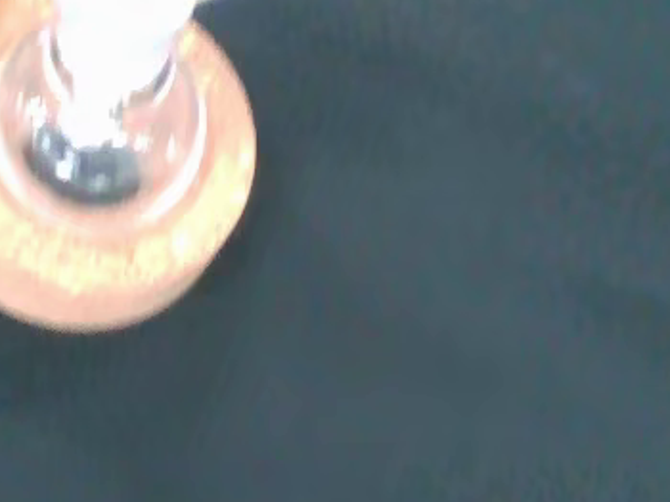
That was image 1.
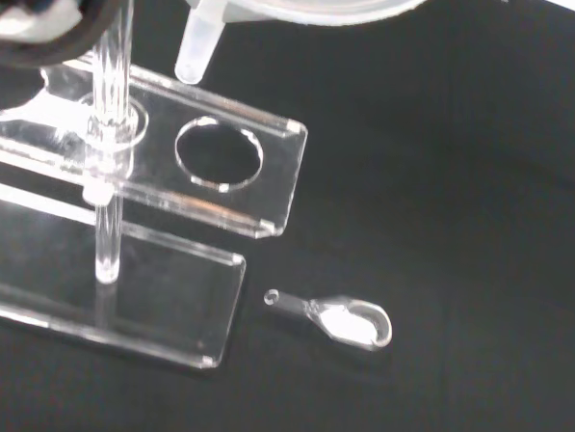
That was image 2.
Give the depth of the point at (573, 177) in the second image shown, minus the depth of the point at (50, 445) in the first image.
0.381 metres.

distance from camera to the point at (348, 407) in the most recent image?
0.452 metres.

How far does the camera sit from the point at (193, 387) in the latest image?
0.429 metres.

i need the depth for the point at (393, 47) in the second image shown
0.691 metres.

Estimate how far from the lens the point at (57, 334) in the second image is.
0.422 metres.

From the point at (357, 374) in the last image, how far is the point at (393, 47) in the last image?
0.399 metres.

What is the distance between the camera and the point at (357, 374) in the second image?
0.468 metres.

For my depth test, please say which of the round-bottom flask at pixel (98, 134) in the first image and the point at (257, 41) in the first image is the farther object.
The point at (257, 41) in the first image.

